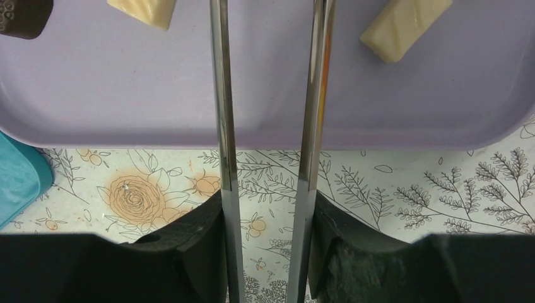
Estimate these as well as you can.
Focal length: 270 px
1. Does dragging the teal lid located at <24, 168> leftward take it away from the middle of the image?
Yes
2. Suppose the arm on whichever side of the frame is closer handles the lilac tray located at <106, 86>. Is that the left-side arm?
Yes
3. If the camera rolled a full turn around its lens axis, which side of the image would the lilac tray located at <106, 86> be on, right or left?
Left
